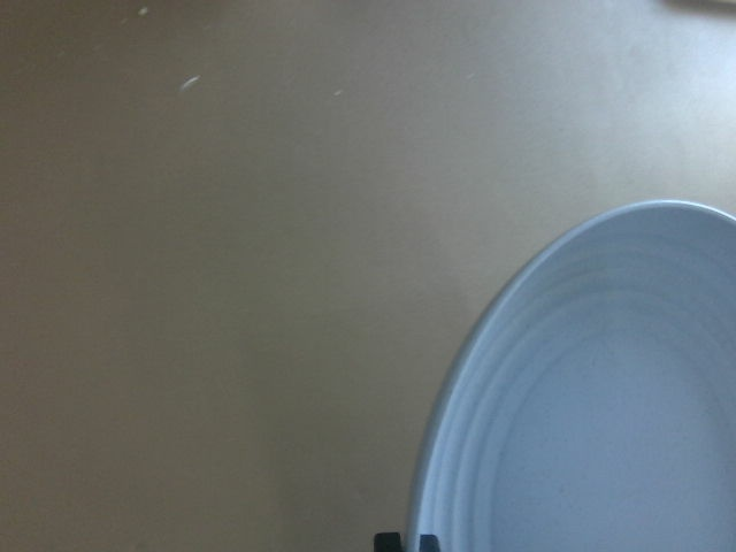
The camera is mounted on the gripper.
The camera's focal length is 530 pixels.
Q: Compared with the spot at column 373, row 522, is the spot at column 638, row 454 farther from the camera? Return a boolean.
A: false
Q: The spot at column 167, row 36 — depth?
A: roughly 22.7 centimeters
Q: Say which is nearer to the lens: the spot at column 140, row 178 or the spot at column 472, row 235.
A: the spot at column 140, row 178
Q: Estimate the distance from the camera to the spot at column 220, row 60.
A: roughly 23.6 centimeters
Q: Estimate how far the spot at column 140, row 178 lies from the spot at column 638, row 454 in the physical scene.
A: roughly 23.0 centimeters
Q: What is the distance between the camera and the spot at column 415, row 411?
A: roughly 26.5 centimeters
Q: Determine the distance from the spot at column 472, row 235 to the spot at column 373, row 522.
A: roughly 15.5 centimeters
